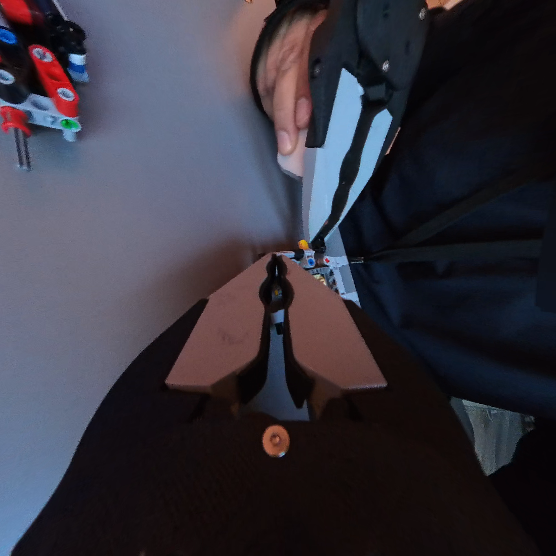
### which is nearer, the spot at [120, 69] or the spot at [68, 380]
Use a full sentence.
Between the spot at [120, 69] and the spot at [68, 380], the one more in the foreground is the spot at [68, 380].

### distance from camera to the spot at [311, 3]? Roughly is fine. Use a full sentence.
The spot at [311, 3] is at a depth of 14 centimeters.

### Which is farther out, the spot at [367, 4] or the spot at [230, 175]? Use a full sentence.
Of the pair the spot at [367, 4] and the spot at [230, 175], the one farther out is the spot at [230, 175].

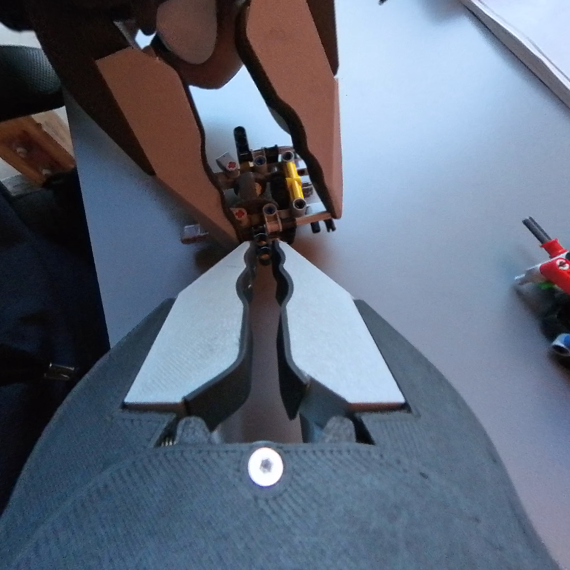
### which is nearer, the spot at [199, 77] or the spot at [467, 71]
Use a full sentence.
Between the spot at [199, 77] and the spot at [467, 71], the one more in the foreground is the spot at [199, 77].

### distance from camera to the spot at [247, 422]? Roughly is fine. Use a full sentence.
The spot at [247, 422] is at a depth of 14 centimeters.

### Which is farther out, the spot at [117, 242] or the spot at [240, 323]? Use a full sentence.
Of the pair the spot at [117, 242] and the spot at [240, 323], the one farther out is the spot at [117, 242].

